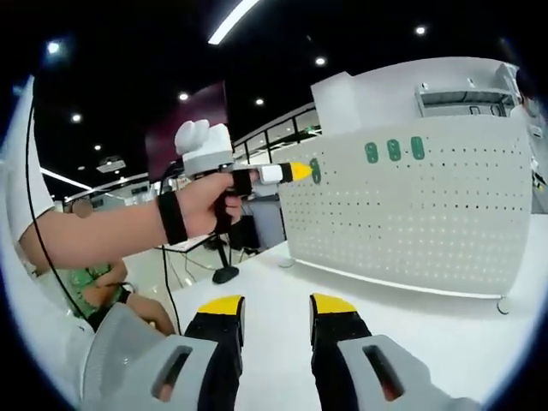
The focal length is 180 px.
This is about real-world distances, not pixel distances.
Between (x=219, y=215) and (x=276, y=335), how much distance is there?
0.263 meters

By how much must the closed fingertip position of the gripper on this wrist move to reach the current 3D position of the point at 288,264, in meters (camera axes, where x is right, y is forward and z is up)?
(0.030, 0.467, -0.122)

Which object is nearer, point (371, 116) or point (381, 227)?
point (381, 227)

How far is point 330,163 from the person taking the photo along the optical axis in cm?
41.7

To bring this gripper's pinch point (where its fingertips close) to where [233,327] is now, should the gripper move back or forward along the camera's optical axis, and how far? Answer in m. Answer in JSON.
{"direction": "back", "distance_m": 0.059}

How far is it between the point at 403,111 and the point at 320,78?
162.2 cm

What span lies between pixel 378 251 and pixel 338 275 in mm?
146

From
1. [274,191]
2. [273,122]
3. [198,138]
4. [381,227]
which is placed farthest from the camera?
[273,122]

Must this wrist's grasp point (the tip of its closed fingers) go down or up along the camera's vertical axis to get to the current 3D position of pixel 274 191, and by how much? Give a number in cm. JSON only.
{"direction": "up", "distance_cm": 8.4}

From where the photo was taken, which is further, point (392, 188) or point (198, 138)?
point (392, 188)

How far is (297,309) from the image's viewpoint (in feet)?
1.211

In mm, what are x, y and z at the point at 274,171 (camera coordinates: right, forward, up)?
(-3, 228, 51)

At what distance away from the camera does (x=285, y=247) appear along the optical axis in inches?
29.65

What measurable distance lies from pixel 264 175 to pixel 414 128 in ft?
0.981

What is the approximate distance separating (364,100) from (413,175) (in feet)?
8.959

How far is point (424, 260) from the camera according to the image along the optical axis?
0.284m

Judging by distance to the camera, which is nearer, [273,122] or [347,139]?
[347,139]

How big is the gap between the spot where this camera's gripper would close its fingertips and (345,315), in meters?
0.057

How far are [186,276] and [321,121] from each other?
3124 mm

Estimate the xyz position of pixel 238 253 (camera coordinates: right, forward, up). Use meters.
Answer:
(-0.600, 2.748, -0.662)

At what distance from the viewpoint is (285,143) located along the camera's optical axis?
4.302 m

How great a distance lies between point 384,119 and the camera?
80.62 inches

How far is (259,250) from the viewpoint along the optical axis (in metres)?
2.685

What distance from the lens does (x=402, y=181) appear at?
294 millimetres

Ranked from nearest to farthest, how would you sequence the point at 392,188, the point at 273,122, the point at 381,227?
the point at 392,188, the point at 381,227, the point at 273,122

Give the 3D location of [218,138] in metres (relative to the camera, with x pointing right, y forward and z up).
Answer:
(-0.073, 0.208, 0.093)

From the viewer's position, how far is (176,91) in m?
2.358
